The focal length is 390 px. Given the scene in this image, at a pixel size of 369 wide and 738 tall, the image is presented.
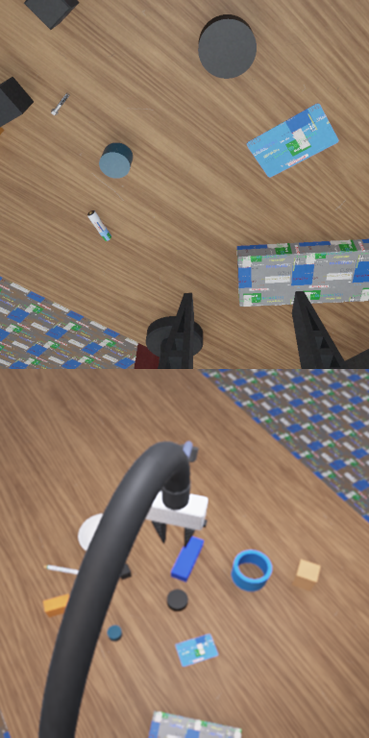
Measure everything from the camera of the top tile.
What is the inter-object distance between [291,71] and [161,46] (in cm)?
12.7

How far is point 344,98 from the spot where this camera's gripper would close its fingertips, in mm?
310

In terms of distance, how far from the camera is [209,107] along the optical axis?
39.5 centimetres

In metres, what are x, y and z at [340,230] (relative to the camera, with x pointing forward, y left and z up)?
(0.483, -0.199, -0.059)

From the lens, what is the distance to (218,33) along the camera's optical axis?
13.17 inches

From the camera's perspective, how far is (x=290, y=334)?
0.610 m

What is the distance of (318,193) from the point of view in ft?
1.479

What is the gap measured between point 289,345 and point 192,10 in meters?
0.533

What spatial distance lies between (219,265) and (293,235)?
0.109 metres

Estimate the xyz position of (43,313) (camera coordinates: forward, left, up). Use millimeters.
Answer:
(1621, 577, -528)

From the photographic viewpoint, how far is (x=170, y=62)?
0.371 meters

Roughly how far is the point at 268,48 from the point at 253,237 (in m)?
0.240

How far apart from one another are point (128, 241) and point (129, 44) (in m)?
0.252

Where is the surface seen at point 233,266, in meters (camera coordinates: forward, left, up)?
(0.527, -0.068, -0.113)

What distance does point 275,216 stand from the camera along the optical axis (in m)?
0.474

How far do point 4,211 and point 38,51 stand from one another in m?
0.214

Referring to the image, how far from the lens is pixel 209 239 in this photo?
0.500m

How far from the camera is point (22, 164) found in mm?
446

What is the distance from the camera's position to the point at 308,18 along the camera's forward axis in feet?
1.121
